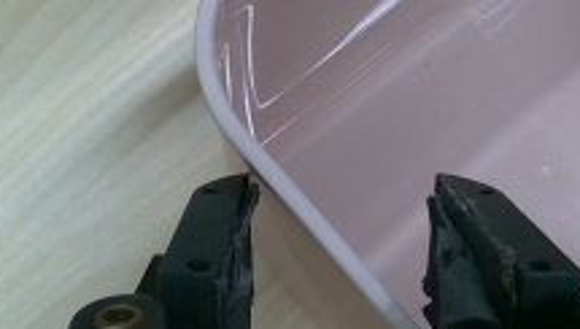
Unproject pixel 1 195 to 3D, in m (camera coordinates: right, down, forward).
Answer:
(-0.102, 0.011, 0.206)

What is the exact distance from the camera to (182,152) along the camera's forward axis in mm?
215

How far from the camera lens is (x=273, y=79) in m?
0.21

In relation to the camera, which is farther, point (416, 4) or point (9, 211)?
point (416, 4)

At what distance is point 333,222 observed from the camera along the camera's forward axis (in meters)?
0.21

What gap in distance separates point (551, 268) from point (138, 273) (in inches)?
6.14

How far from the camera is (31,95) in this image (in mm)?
216

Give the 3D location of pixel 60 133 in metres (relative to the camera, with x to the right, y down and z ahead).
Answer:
(-0.083, -0.011, 0.213)

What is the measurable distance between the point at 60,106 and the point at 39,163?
0.02 metres

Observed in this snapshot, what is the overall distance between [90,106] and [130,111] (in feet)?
0.05

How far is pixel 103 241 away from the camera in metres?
0.20

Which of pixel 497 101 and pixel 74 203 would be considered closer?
pixel 74 203

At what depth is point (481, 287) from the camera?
8.4cm

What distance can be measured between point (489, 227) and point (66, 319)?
15.9cm

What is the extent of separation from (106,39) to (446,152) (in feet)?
0.45

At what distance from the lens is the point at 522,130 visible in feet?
0.75

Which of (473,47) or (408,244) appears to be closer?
(408,244)

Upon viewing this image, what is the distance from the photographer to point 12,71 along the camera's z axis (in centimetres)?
21.8

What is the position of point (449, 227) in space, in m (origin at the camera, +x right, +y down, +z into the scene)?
(0.027, 0.011, 0.098)

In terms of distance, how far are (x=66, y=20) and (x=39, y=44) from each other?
14 mm

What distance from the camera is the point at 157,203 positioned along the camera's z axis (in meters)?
0.21
